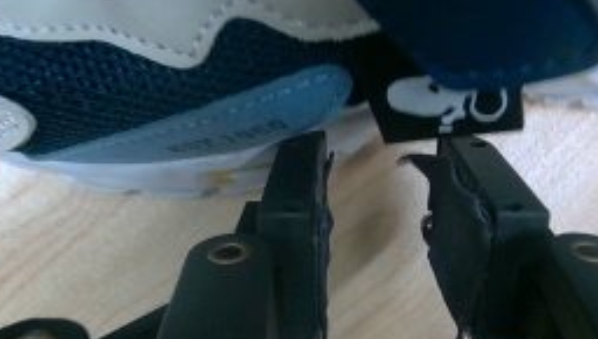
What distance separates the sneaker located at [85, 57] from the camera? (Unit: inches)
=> Its depth is about 3.0in.
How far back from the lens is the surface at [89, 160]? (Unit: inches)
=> Maybe 3.7in.
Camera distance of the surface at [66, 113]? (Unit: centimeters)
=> Maybe 8.2cm.
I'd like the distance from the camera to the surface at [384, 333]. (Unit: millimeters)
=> 126mm.
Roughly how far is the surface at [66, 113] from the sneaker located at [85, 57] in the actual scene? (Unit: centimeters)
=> Around 1.1cm.
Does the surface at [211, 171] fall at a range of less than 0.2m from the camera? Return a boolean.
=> true
